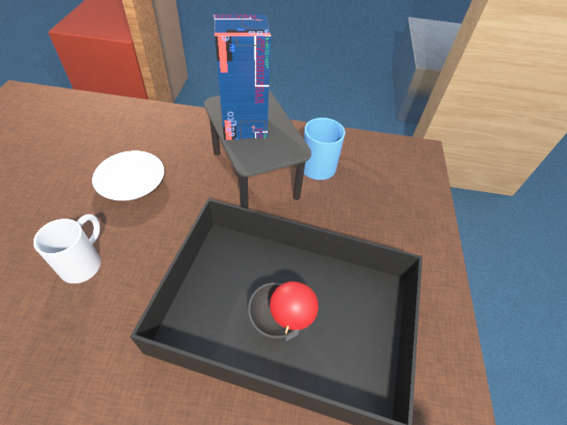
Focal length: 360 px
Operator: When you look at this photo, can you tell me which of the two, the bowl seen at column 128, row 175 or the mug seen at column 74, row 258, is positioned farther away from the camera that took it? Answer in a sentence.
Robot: Comparing how far the bowl seen at column 128, row 175 and the mug seen at column 74, row 258 are from the camera, the farther is the bowl.
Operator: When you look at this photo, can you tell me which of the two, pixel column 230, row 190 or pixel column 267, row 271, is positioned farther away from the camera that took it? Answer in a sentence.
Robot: Comparing how far pixel column 230, row 190 and pixel column 267, row 271 are from the camera, the farther is pixel column 230, row 190.
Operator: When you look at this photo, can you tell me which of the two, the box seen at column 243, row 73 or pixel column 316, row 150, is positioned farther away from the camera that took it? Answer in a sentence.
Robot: Comparing how far the box seen at column 243, row 73 and pixel column 316, row 150 are from the camera, the farther is pixel column 316, row 150.
